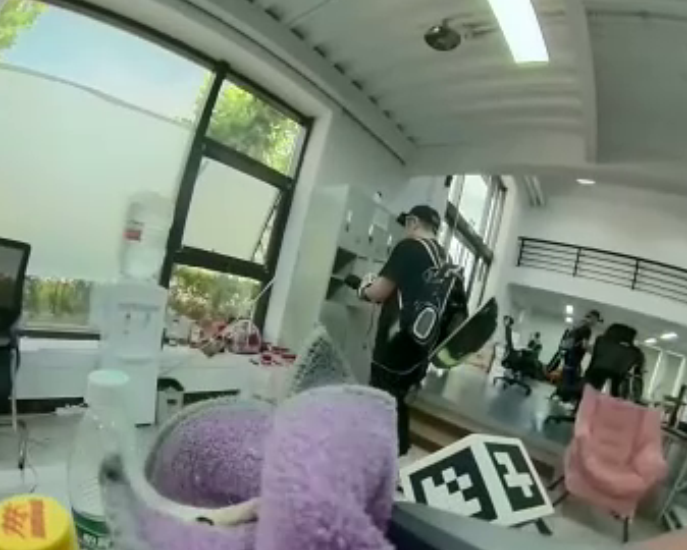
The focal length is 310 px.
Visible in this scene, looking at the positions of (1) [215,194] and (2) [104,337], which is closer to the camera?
(2) [104,337]

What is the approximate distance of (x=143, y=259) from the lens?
155.1 centimetres

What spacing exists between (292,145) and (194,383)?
7.488 feet

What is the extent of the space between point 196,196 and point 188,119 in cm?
60.4

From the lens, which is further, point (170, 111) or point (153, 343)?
point (170, 111)

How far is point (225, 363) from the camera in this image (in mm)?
2171

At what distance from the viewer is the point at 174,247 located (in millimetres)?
2156

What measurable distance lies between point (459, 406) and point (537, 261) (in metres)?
5.997

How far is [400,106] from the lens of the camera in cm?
295.6

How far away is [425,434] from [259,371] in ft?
4.907

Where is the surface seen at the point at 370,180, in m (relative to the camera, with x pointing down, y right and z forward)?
(-1.001, 0.275, 3.276)

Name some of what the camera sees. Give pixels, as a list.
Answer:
- cloth [292,518]

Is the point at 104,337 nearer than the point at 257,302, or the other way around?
the point at 104,337

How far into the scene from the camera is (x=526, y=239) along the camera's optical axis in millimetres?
7497

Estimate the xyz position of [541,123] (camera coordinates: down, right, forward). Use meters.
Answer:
(-1.425, 1.719, 2.460)

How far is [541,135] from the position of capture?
2.627 m

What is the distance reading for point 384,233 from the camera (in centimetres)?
280.8

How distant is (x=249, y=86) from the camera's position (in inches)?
97.24
